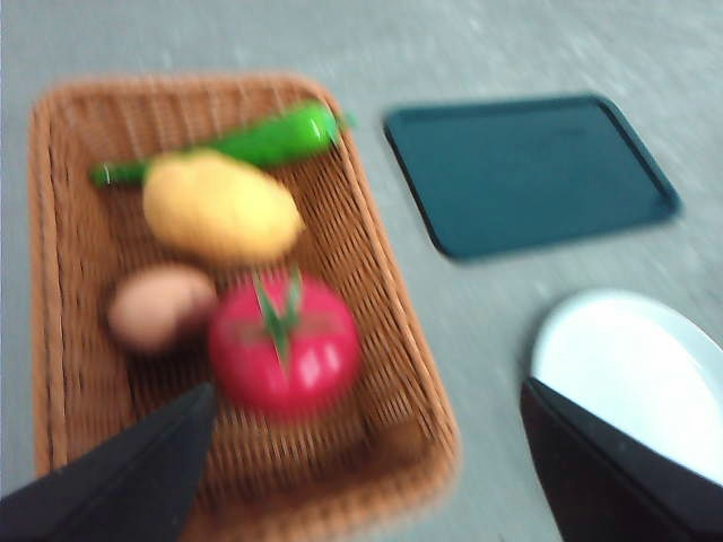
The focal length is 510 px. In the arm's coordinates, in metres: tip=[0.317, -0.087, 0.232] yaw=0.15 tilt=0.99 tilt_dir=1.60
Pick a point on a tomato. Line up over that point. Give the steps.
Tomato: at (285, 348)
Spot straight below the gripper: (315, 515)
Gap right in the picture ~ -0.023 m
Gap up in the picture ~ 0.073 m
Picture right, in the arm's axes = (cos(yaw), sin(yaw)) = (cos(0.15), sin(0.15)) = (0.989, 0.149)
Picture up, in the arm's axes = (-sin(yaw), cos(yaw)) = (-0.149, 0.989)
Move = gap right * picture right + gap up * picture up = -0.023 * (0.989, 0.149) + 0.073 * (-0.149, 0.989) = (-0.034, 0.069) m
New position = tip + move = (0.317, -0.087) + (-0.034, 0.069) = (0.283, -0.018) m
Distance to move = sqrt((-0.034)**2 + 0.069**2) = 0.077 m
Lined up before moving (within 0.02 m)? 0.077 >= 0.02, so no
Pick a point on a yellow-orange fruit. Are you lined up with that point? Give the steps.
Yellow-orange fruit: at (221, 210)
Spot straight below the gripper: (315, 515)
Gap right in the picture ~ -0.069 m
Gap up in the picture ~ 0.162 m
Picture right, in the arm's axes = (cos(yaw), sin(yaw)) = (cos(0.15), sin(0.15)) = (0.989, 0.149)
Picture up, in the arm's axes = (-sin(yaw), cos(yaw)) = (-0.149, 0.989)
Move = gap right * picture right + gap up * picture up = -0.069 * (0.989, 0.149) + 0.162 * (-0.149, 0.989) = (-0.092, 0.150) m
New position = tip + move = (0.317, -0.087) + (-0.092, 0.150) = (0.225, 0.063) m
Distance to move = sqrt((-0.092)**2 + 0.150**2) = 0.176 m
Lined up (within 0.02 m)? 0.176 >= 0.02, so no
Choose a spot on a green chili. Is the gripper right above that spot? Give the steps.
Green chili: at (264, 139)
Spot straight below the gripper: (315, 515)
Gap right in the picture ~ -0.052 m
Gap up in the picture ~ 0.234 m
Picture right, in the arm's axes = (cos(yaw), sin(yaw)) = (cos(0.15), sin(0.15)) = (0.989, 0.149)
Picture up, in the arm's axes = (-sin(yaw), cos(yaw)) = (-0.149, 0.989)
Move = gap right * picture right + gap up * picture up = -0.052 * (0.989, 0.149) + 0.234 * (-0.149, 0.989) = (-0.086, 0.224) m
New position = tip + move = (0.317, -0.087) + (-0.086, 0.224) = (0.231, 0.137) m
Distance to move = sqrt((-0.086)**2 + 0.224**2) = 0.240 m
Lined up (within 0.02 m)? 0.240 >= 0.02, so no
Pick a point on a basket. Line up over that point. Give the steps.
Basket: at (67, 283)
Spot straight below the gripper: (315, 515)
Gap right in the picture ~ -0.142 m
Gap up in the picture ~ 0.107 m
Picture right, in the arm's axes = (cos(yaw), sin(yaw)) = (cos(0.15), sin(0.15)) = (0.989, 0.149)
Picture up, in the arm's axes = (-sin(yaw), cos(yaw)) = (-0.149, 0.989)
Move = gap right * picture right + gap up * picture up = -0.142 * (0.989, 0.149) + 0.107 * (-0.149, 0.989) = (-0.156, 0.085) m
New position = tip + move = (0.317, -0.087) + (-0.156, 0.085) = (0.161, -0.002) m
Distance to move = sqrt((-0.156)**2 + 0.085**2) = 0.178 m
Lined up before moving (within 0.02 m)? 0.178 >= 0.02, so no
